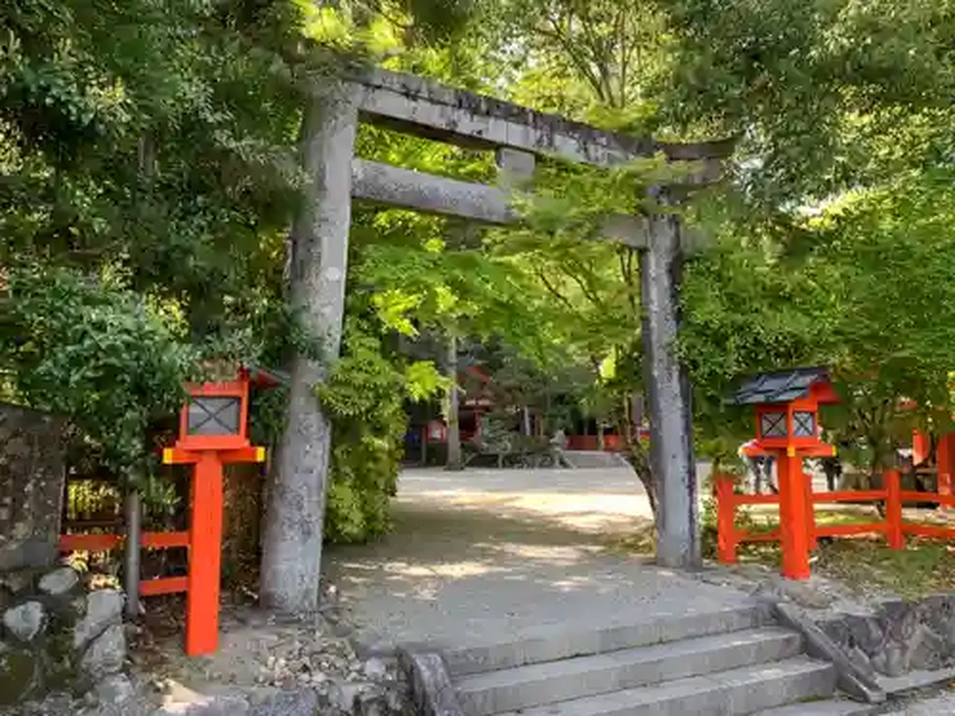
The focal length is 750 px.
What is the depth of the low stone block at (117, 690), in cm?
453.9
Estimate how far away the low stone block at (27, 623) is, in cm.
454.3
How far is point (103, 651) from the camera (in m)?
4.63
